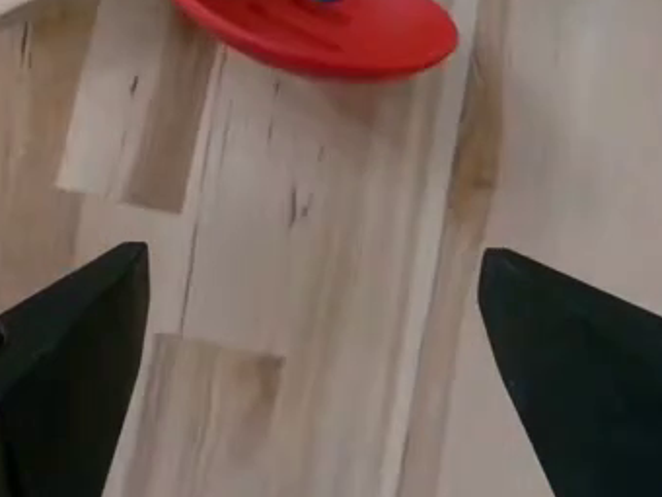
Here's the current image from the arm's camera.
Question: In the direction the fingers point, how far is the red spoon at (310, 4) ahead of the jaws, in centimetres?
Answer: 12.1

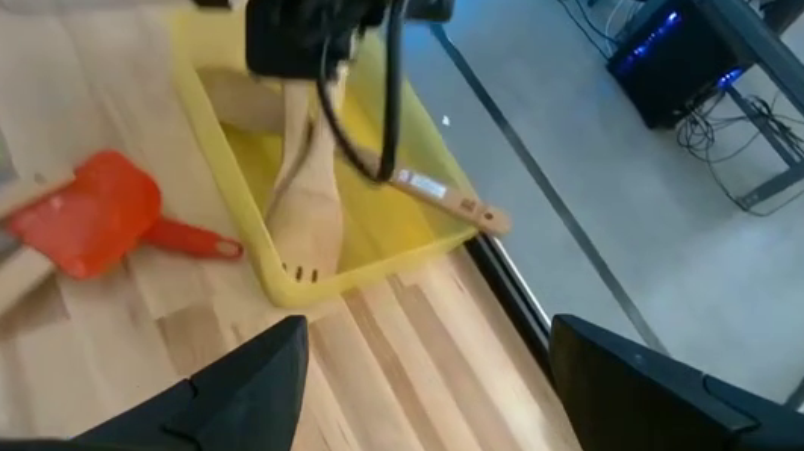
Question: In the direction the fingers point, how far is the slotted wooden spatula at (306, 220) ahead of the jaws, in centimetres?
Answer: 26.5

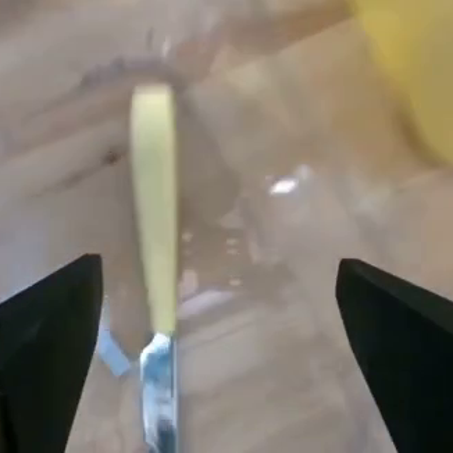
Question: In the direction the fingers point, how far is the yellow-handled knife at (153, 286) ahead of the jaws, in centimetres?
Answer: 9.1

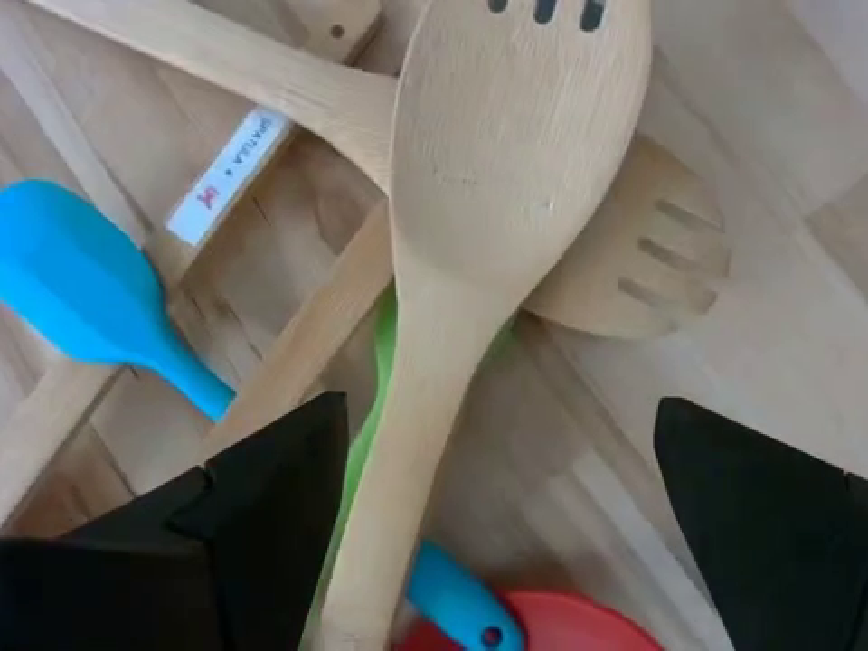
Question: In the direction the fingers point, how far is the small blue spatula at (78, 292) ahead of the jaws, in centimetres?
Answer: 6.3

